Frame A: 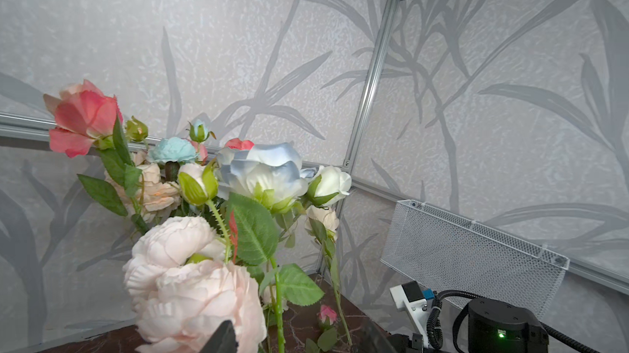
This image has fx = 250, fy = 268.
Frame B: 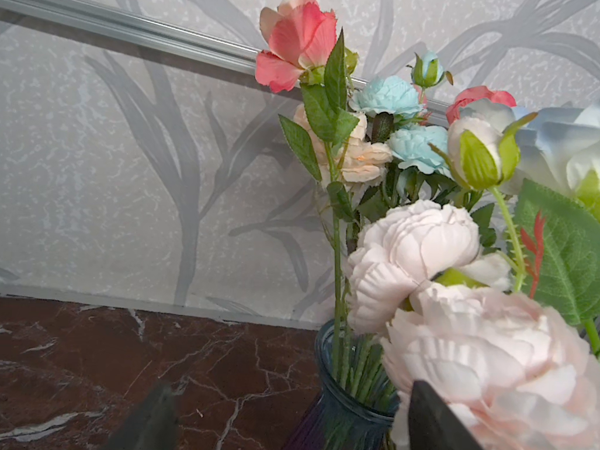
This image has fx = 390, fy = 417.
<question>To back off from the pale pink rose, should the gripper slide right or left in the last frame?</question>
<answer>left</answer>
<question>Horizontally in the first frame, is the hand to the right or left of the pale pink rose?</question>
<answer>right</answer>
